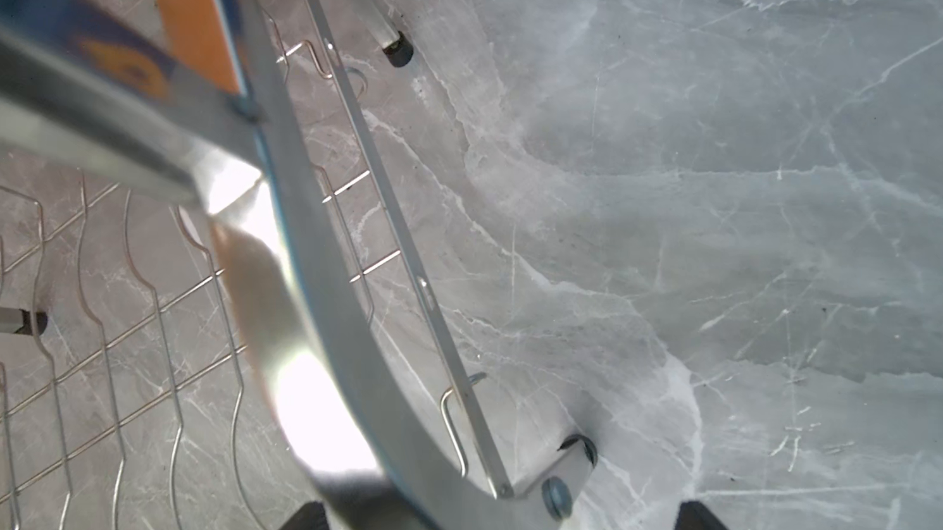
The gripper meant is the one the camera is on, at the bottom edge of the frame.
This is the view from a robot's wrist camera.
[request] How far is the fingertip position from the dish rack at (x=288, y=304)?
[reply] approx. 67 millimetres
